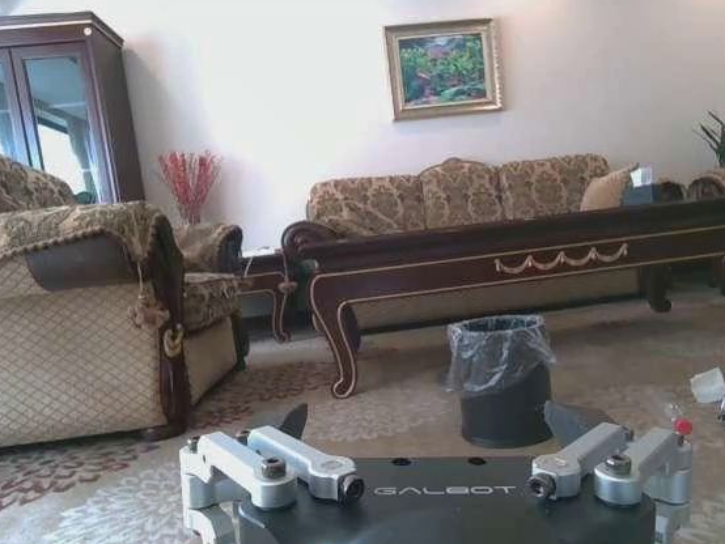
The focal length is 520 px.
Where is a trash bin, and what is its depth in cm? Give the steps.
Position in the image: (501, 356)
Endpoints: (448, 381), (548, 381)
Size in the image = 548 − 448 = 100 px
Physical size ≈ 22.4 cm
Depth = focal length × physical size ÷ size in the image = 520 × 22.4 ÷ 100 = 116.5 cm
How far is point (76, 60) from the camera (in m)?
3.076
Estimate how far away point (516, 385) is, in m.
1.115
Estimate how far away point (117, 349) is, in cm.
139.8
